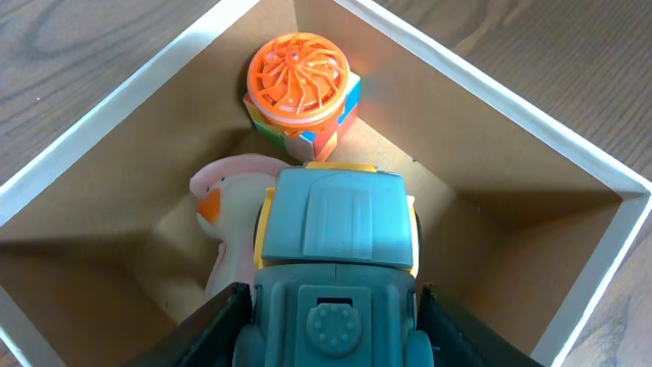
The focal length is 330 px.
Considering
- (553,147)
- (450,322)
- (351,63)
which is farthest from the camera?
(351,63)

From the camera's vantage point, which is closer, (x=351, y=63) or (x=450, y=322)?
(x=450, y=322)

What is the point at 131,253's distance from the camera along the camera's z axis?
20.8cm

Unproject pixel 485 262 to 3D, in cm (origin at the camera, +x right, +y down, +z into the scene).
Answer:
(9.7, 4.9, 20.4)

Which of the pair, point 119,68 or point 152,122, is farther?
point 119,68

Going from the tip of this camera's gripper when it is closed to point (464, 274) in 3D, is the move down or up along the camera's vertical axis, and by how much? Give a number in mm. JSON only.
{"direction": "down", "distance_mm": 22}

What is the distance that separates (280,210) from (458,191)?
0.160m

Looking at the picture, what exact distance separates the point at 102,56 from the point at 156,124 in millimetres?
159

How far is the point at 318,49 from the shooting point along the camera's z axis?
0.528 ft

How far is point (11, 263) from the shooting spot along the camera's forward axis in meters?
0.131

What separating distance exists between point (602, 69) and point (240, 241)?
291 mm

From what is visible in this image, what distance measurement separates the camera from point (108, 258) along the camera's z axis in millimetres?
192

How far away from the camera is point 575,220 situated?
0.478 ft

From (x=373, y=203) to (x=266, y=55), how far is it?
0.365ft

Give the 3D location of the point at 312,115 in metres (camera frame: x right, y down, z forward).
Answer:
(-0.008, -0.032, 0.157)

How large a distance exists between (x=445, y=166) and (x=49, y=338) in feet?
0.656

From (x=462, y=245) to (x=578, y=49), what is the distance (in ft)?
0.616

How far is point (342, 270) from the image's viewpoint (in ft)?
0.256

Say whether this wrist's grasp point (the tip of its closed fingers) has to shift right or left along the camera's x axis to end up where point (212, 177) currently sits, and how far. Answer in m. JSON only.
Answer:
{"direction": "left", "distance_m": 0.059}

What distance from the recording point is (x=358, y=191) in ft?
0.289

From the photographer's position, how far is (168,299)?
0.203 metres

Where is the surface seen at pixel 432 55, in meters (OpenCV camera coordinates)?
(0.043, -0.053, 0.137)

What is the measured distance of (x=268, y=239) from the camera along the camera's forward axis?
3.27 inches

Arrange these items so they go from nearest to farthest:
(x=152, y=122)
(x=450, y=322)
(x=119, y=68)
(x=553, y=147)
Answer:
(x=450, y=322), (x=553, y=147), (x=152, y=122), (x=119, y=68)

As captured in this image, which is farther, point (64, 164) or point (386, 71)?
point (386, 71)

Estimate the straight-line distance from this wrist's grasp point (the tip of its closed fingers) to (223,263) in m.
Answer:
0.079

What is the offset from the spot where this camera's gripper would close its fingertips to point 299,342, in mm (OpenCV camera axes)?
(-5, 0, -24)
